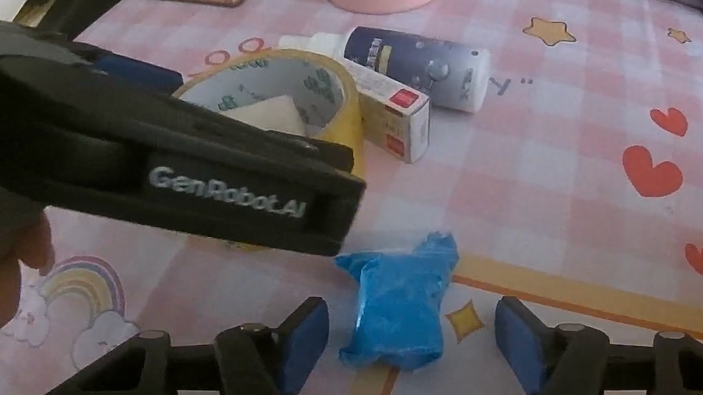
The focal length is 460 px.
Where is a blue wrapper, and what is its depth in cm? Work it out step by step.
Location: (397, 311)
Edges: (396, 252), (401, 368)
Size in pixels = √((401 − 396)² + (368 − 252)²) = 116 px
Physical size ≈ 4.0 cm
Depth = focal length × physical size ÷ size in pixels = 460 × 4.0 ÷ 116 = 15.9 cm
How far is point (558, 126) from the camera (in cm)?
22.5
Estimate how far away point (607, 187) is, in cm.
20.0
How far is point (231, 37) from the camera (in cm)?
28.6
